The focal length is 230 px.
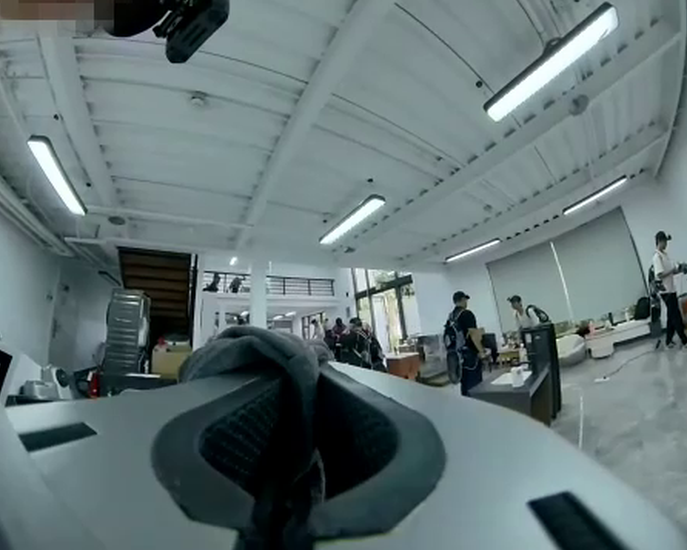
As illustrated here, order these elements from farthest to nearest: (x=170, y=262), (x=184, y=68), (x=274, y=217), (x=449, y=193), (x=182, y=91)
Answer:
(x=170, y=262) → (x=274, y=217) → (x=449, y=193) → (x=182, y=91) → (x=184, y=68)

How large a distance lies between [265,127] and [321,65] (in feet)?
2.286

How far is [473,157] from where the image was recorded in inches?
88.62

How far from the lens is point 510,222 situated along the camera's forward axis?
3534mm

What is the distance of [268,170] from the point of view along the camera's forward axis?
1.952m

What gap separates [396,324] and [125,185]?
5.636 meters

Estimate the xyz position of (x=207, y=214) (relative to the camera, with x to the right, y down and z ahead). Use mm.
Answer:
(-1829, -794, 2755)

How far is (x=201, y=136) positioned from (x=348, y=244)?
2.980m

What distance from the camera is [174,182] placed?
2.002 m

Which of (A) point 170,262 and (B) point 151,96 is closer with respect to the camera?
(B) point 151,96

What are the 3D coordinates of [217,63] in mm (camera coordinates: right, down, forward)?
(-751, -1328, 994)

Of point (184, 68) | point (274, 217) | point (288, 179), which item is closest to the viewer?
point (184, 68)

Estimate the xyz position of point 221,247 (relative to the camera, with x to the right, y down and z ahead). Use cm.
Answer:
(-193.1, -41.8, 337.0)

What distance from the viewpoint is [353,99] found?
4.831ft

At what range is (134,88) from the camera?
926mm

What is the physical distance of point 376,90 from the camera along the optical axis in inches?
55.55

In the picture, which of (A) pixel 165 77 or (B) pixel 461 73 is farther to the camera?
(B) pixel 461 73

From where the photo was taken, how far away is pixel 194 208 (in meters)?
2.566

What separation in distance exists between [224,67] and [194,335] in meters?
3.654

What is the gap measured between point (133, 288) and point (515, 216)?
6.800 m

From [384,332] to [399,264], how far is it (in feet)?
5.756

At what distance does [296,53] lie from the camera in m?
1.058

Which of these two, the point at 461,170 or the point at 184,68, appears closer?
the point at 184,68
